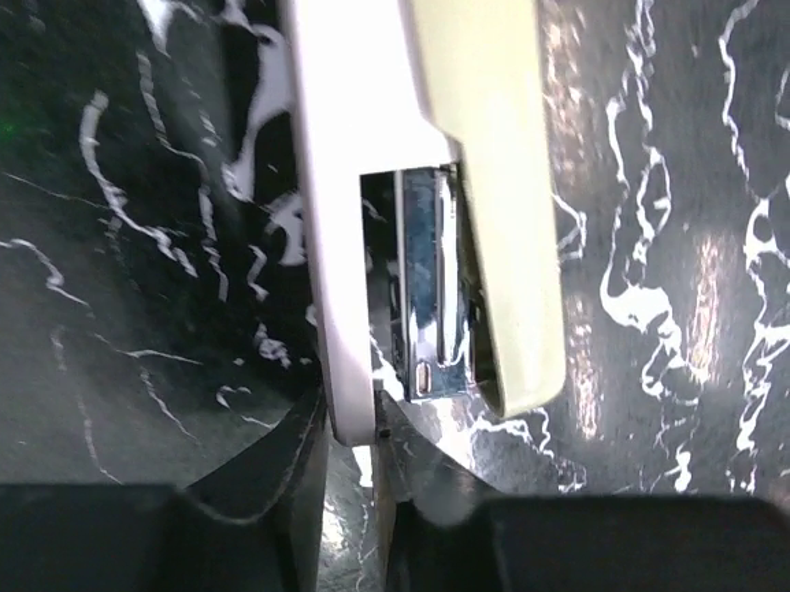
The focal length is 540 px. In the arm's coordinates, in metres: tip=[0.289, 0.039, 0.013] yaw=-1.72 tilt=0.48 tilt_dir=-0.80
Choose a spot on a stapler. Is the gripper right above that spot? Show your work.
Stapler: pixel (416, 89)
Going straight down, the gripper lands at: (342, 393)
Offset right in the picture ≈ 0.003 m
Offset up in the picture ≈ 0.082 m
Picture right, in the arm's axes = (cos(yaw), sin(yaw)) = (cos(-1.72), sin(-1.72)) = (-0.149, -0.989)
Picture up, in the arm's axes = (-sin(yaw), cos(yaw)) = (0.989, -0.149)
Move = offset right × picture right + offset up × picture up = 0.003 × (-0.149, -0.989) + 0.082 × (0.989, -0.149) = (0.081, -0.015) m
New position = tip + move = (0.289, 0.039) + (0.081, -0.015) = (0.370, 0.024) m
Length of the move = √(0.081² + (-0.015)²) = 0.082 m
Lined up (within 0.02 m)? 0.082 ≥ 0.02, so no
